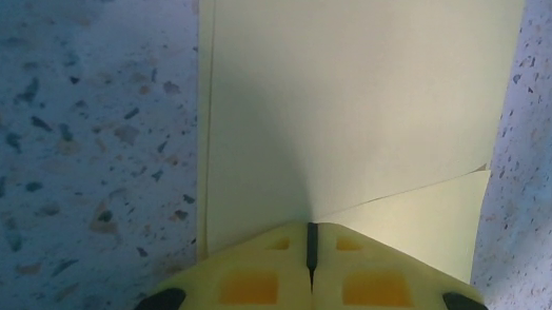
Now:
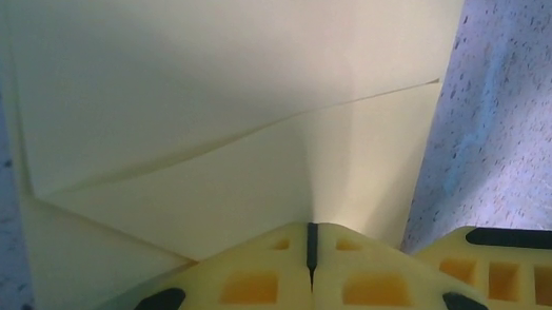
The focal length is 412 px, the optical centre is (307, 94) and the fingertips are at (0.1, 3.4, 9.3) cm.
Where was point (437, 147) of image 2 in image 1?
[488, 220]
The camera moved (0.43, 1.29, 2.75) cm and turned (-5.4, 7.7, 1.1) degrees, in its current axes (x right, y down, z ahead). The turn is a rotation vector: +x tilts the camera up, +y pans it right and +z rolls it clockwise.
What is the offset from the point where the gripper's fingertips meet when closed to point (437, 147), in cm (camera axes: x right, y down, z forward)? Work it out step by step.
Match in image 1: (488, 220)
Lens distortion: small
With the camera's turn undone = (488, 220) rotated by (5.4, -7.7, -1.1) degrees = (424, 171)
Shift in y = 171 - 147 = 24 px
Pixels from centre = 171 - 94 = 77 px
Depth = (focal length · move down - pixels from centre · move ahead) / shift = (412 · 1.29 - 77 · 2.75) / 24 = (531.48 - 211.75) / 24 = 319.73 / 24 = 13.3 cm
Right of the camera = (x - centre x) · depth / focal length = (437 - 307) · 13.3 / 412 = 4.2 cm
Down from the camera = (y - centre y) · depth / focal length = (147 - 94) · 13.3 / 412 = 1.7 cm
Offset = (right, down, depth) - fingertips = (4.2, 1.7, 13.3) - (0.1, 3.4, 9.3) = (4.1, -1.7, 4.0) cm
Would the fingertips close on that exact spot? no
